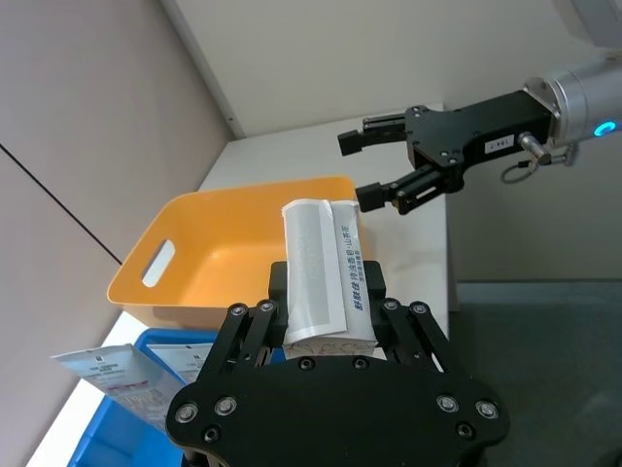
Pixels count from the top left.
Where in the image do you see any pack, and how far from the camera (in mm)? (321, 283), 151 millimeters
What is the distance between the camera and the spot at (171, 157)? 813 millimeters
